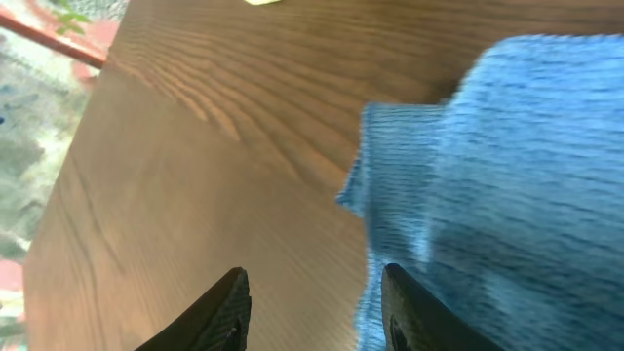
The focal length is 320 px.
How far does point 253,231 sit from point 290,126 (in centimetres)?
7.5

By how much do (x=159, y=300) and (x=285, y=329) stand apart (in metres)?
0.15

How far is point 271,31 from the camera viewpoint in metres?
0.26

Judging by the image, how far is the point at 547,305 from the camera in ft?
0.29

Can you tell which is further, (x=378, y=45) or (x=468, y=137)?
(x=378, y=45)

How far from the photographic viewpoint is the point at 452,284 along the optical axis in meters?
0.10

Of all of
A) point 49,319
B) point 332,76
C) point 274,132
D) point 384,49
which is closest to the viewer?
point 384,49

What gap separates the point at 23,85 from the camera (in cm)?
74.4

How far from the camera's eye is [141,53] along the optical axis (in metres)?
0.45

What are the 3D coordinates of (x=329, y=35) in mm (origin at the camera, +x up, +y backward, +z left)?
(93, -211, -13)

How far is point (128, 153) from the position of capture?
39.5 cm

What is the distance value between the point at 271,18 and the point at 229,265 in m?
0.20

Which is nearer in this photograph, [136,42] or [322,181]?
[322,181]

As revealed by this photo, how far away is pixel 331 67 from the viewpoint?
20.2 centimetres

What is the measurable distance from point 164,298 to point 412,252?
23.1cm

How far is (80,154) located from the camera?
0.54 meters

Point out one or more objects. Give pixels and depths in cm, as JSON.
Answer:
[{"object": "cloth", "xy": [507, 155], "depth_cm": 9.5}]

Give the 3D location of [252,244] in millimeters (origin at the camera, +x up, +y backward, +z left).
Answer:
(-47, -211, 38)
